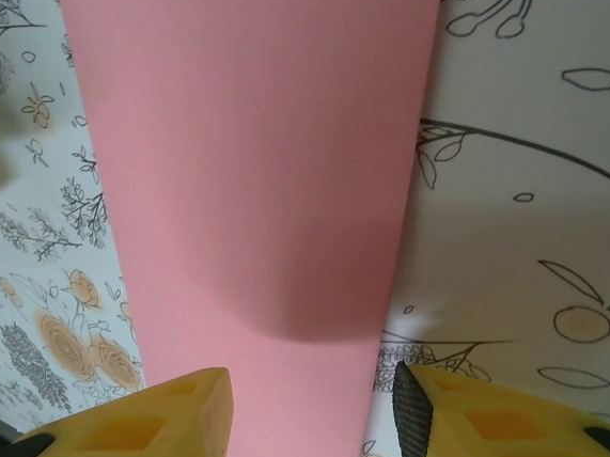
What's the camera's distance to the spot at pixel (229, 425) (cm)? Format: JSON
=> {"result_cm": 9.0}
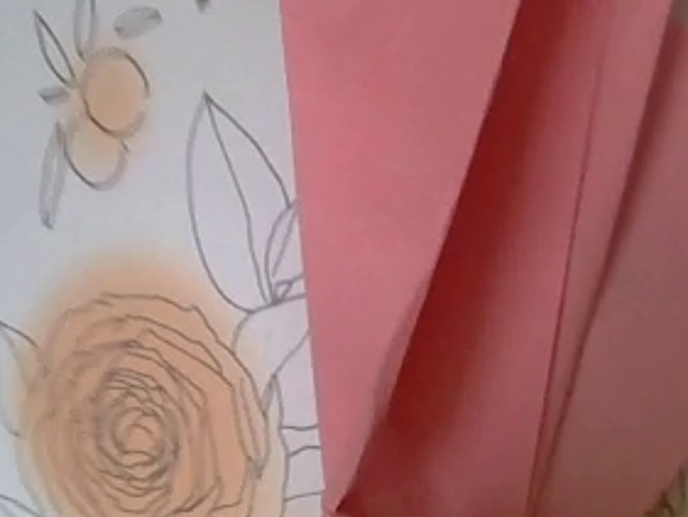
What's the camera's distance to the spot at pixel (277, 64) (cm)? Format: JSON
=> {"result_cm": 11.1}
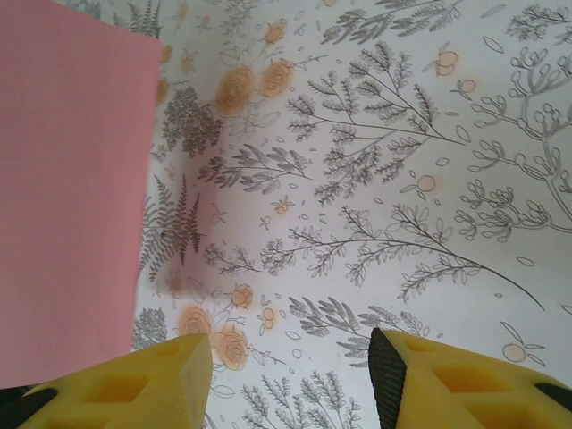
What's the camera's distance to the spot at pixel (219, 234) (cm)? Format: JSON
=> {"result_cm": 27.2}
